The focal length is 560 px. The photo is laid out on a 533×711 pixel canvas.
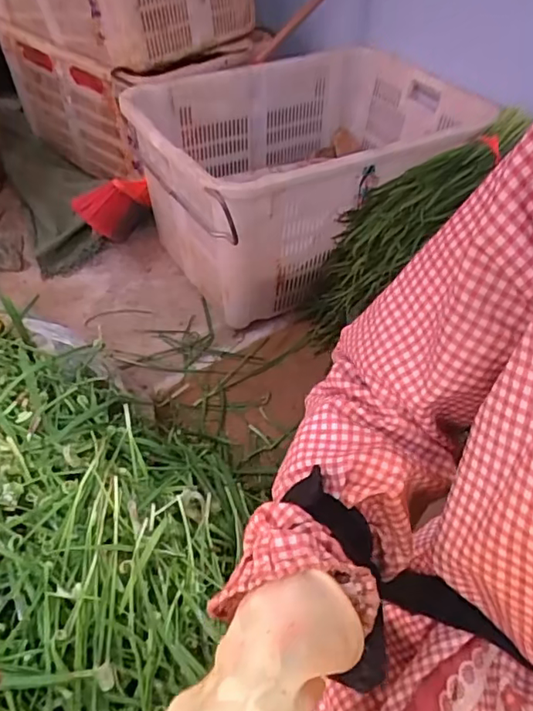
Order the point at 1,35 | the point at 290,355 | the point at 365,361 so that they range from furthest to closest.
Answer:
the point at 1,35 → the point at 290,355 → the point at 365,361

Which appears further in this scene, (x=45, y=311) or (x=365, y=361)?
(x=45, y=311)

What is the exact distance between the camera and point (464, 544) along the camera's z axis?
10.79 inches

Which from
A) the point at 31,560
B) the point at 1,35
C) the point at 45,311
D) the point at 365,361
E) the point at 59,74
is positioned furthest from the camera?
the point at 1,35

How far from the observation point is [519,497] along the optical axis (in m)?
0.24

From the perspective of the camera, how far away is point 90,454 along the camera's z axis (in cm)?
70.4

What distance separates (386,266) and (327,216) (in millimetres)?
159

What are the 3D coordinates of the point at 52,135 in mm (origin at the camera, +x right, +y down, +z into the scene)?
(-732, -751, 1907)

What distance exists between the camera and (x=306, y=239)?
1.12 metres

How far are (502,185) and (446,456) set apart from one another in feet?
0.55

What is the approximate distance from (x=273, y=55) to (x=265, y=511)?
138.4 centimetres

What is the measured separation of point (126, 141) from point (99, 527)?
1240 mm

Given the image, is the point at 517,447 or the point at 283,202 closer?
the point at 517,447

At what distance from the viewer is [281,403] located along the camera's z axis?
1085 millimetres

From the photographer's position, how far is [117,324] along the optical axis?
1.27 m

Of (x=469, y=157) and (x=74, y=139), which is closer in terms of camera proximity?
(x=469, y=157)

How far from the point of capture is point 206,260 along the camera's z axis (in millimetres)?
1183

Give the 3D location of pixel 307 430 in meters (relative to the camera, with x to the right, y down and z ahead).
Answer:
(0.025, 0.045, 0.335)

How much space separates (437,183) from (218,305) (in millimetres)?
520

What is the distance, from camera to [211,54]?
1470 mm

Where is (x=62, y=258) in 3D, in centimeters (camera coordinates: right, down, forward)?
(-52.6, -25.0, 143.8)

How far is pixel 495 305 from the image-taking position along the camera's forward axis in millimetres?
269

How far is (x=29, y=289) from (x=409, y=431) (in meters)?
1.25
